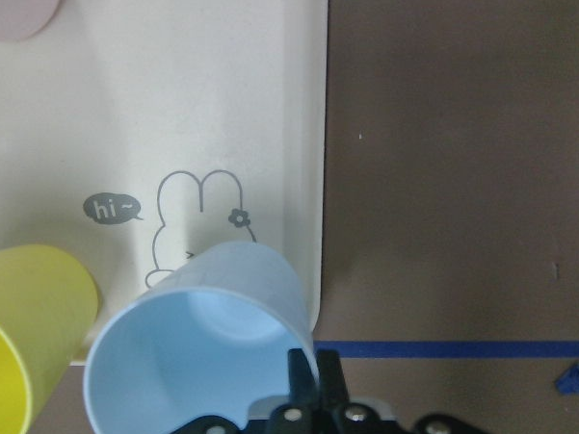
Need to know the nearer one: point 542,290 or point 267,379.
point 267,379
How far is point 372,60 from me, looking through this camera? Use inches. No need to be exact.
8 inches
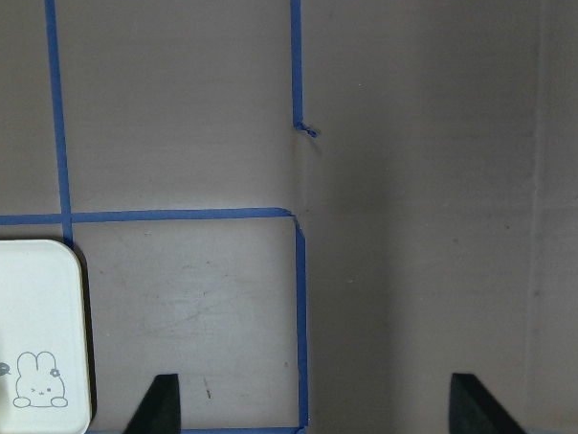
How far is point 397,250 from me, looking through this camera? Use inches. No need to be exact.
18 inches
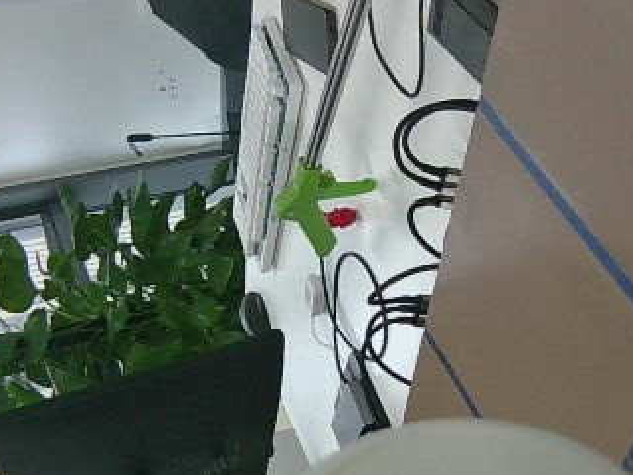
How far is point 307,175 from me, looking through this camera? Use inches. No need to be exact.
38 inches
